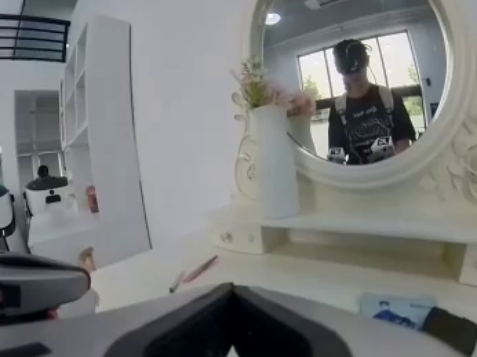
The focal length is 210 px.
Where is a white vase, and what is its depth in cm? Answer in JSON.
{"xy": [277, 174], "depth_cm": 42.8}
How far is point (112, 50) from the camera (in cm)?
89.5
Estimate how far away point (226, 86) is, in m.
0.582
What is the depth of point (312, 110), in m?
0.469
